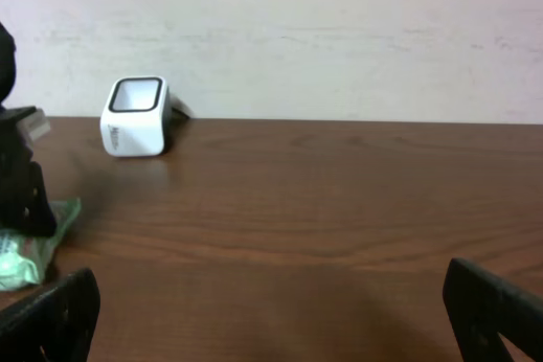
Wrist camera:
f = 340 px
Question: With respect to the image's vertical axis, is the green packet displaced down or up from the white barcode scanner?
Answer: Down.

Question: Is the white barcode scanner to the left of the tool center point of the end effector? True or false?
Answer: True.

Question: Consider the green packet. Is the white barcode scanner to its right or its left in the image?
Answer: Right.

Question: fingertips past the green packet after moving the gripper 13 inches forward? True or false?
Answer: True.

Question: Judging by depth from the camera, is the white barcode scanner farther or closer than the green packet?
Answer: Farther.

